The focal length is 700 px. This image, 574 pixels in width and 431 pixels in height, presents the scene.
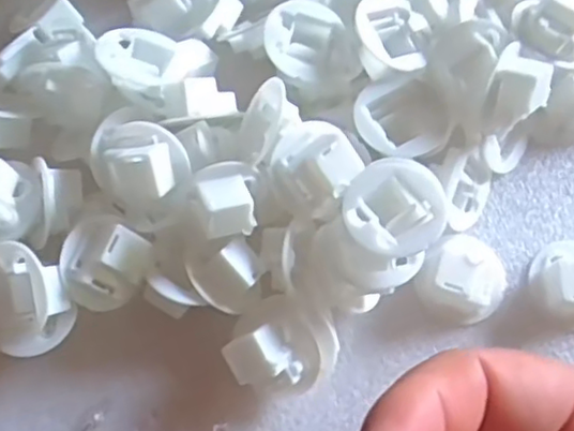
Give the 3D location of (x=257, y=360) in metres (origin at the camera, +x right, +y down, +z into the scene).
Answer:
(-0.010, 0.048, 0.229)

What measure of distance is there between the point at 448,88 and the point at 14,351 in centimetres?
17.6

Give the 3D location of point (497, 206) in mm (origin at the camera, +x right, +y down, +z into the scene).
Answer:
(82, -4, 275)

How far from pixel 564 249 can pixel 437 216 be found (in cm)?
6.9

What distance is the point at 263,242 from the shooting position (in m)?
0.250

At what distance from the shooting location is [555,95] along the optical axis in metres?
0.277

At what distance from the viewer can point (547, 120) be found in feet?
0.915

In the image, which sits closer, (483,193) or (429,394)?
(429,394)

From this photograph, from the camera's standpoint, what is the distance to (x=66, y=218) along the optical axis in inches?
9.75

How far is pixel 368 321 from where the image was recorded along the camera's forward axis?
10.18 inches

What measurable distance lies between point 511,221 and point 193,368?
0.438ft

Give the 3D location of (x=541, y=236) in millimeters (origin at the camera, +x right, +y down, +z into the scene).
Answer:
(98, 8, 272)

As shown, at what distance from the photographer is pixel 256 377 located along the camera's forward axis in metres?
0.233

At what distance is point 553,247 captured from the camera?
0.882 ft

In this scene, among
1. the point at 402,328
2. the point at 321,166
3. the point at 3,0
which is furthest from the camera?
the point at 3,0

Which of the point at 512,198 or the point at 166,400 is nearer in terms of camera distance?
the point at 166,400

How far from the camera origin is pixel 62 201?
24.6 cm

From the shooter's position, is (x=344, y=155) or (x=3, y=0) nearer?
(x=344, y=155)

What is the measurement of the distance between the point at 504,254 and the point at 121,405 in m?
0.152

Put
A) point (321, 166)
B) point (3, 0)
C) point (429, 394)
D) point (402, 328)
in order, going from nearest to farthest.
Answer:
point (429, 394), point (321, 166), point (402, 328), point (3, 0)

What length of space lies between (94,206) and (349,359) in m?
0.108

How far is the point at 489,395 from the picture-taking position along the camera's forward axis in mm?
140

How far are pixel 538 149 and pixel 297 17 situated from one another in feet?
0.357
